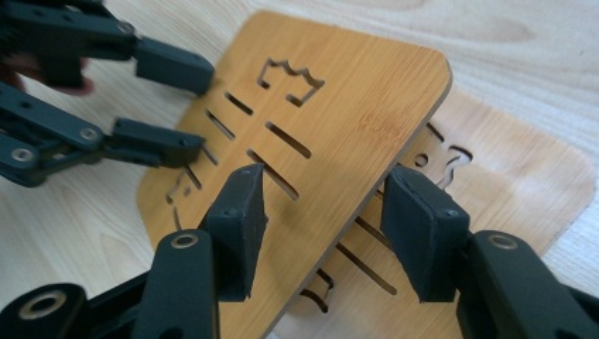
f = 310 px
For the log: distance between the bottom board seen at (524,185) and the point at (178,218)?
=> 6.4 inches
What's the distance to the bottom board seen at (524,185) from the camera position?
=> 4.7 inches
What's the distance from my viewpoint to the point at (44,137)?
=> 4.8 inches
